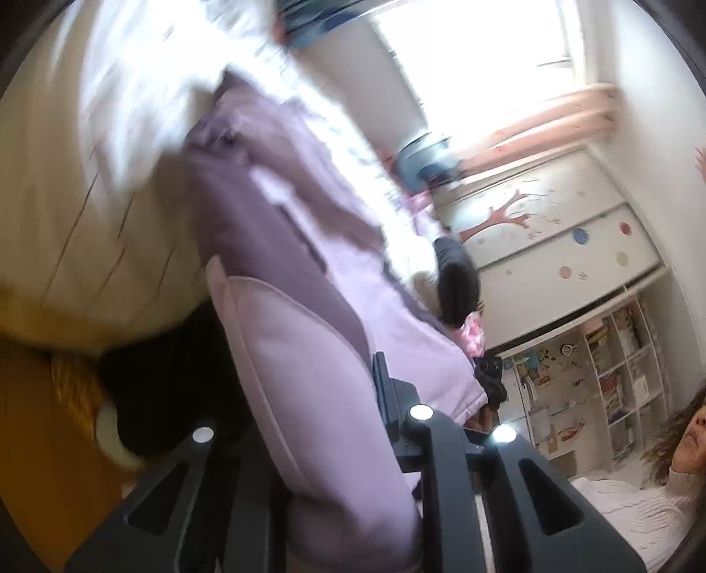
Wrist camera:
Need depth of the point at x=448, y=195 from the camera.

204.2 cm

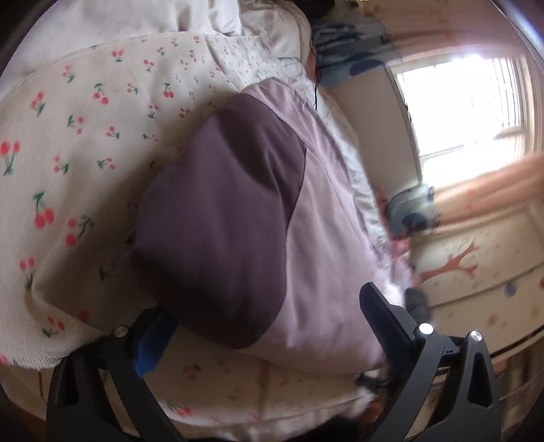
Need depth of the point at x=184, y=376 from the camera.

9.9 cm

